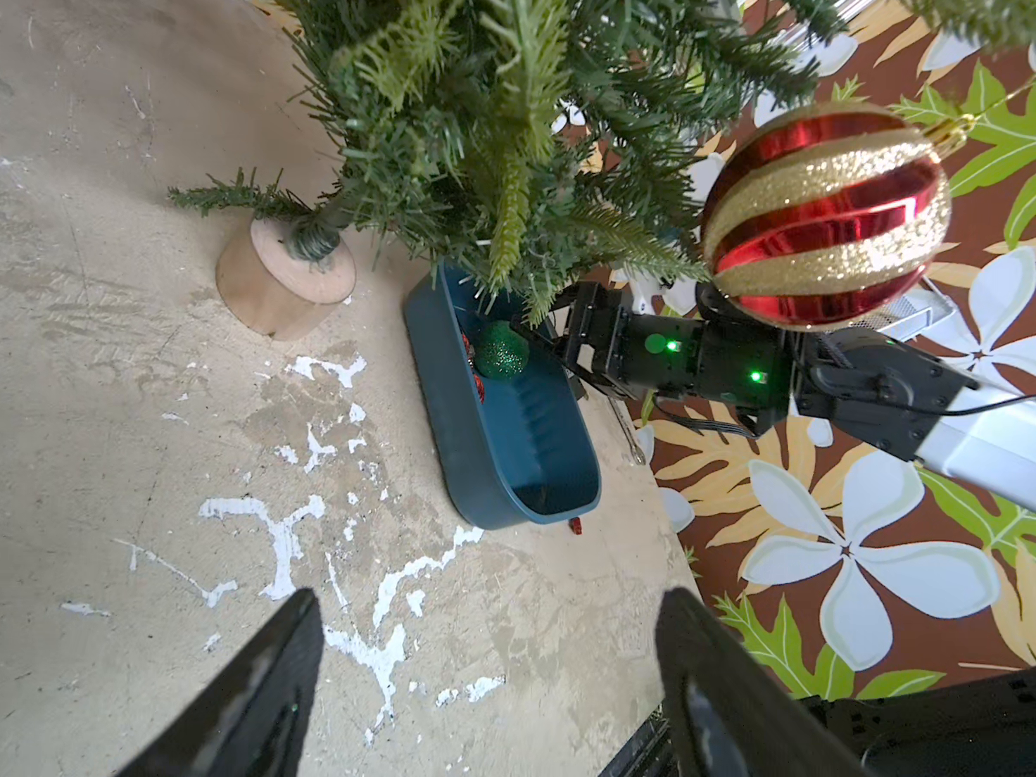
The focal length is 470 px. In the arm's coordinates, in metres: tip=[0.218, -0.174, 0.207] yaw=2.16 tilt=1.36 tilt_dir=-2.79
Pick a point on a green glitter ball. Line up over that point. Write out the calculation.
Green glitter ball: pixel (502, 347)
Spot straight below the gripper: (128, 735)
Error right in the image ≈ 0.173 m
Error up in the image ≈ 0.302 m
Image right, in the arm's axes = (cos(yaw), sin(yaw)) = (cos(2.16), sin(2.16)) = (-0.556, 0.831)
Image up, in the arm's axes = (-sin(yaw), cos(yaw)) = (-0.831, -0.556)
Move = error right * image right + error up * image up = 0.173 * (-0.556, 0.831) + 0.302 * (-0.831, -0.556) = (-0.347, -0.024) m
Target = tip + move = (0.218, -0.174) + (-0.347, -0.024) = (-0.129, -0.198) m
Distance to move = sqrt((-0.347)^2 + (-0.024)^2) = 0.348 m
Lined up already (within 0.02 m)? 0.348 >= 0.02, so no
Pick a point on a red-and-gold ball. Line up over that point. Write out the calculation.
Red-and-gold ball: pixel (826, 215)
Spot straight below the gripper: (128, 735)
Error right in the image ≈ 0.058 m
Error up in the image ≈ 0.109 m
Image right, in the arm's axes = (cos(yaw), sin(yaw)) = (cos(2.16), sin(2.16)) = (-0.556, 0.831)
Image up, in the arm's axes = (-sin(yaw), cos(yaw)) = (-0.831, -0.556)
Move = error right * image right + error up * image up = 0.058 * (-0.556, 0.831) + 0.109 * (-0.831, -0.556) = (-0.123, -0.012) m
Target = tip + move = (0.218, -0.174) + (-0.123, -0.012) = (0.095, -0.186) m
Distance to move = sqrt((-0.123)^2 + (-0.012)^2) = 0.124 m
Lined up already (within 0.02 m)? 0.124 >= 0.02, so no
